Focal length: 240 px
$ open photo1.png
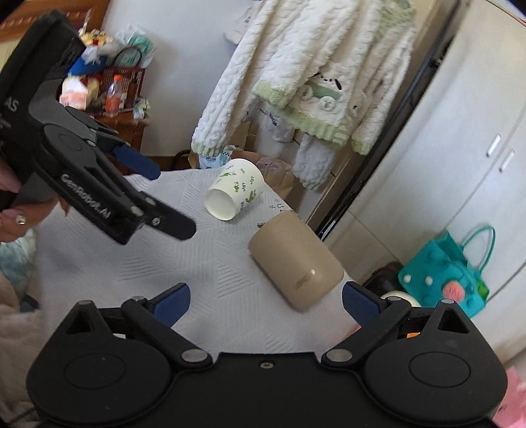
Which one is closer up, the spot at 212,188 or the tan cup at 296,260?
tan cup at 296,260
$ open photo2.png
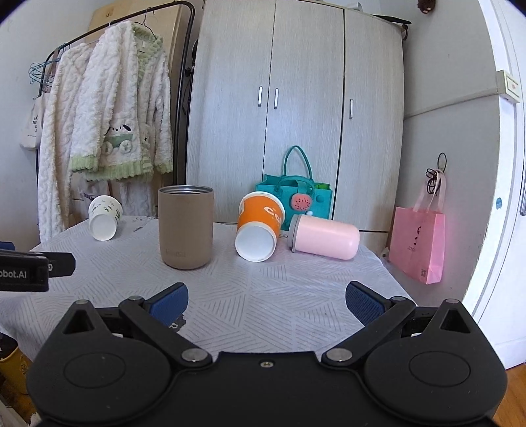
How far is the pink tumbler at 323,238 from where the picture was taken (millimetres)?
381
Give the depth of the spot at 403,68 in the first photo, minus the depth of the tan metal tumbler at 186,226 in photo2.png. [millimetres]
335
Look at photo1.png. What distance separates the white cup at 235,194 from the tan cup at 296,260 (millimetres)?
125
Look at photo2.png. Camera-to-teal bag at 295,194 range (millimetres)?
900
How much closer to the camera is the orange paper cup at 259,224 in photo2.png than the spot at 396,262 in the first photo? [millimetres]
510
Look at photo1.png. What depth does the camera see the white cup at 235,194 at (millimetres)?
326
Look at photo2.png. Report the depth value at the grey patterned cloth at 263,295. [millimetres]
274
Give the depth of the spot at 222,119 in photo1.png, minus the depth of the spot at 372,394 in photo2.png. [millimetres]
812
